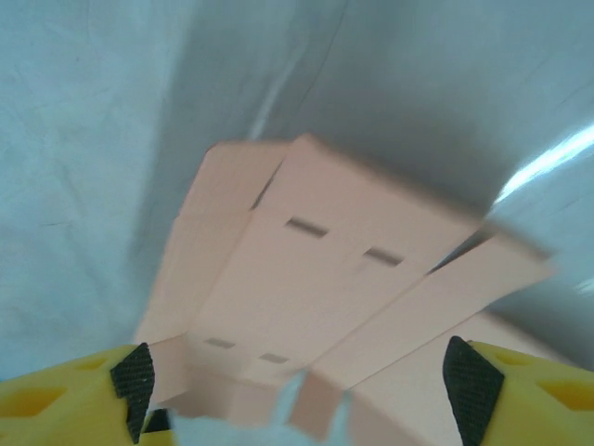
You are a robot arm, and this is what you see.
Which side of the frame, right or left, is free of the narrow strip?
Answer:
left
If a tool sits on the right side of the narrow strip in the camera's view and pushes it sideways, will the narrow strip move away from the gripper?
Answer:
no
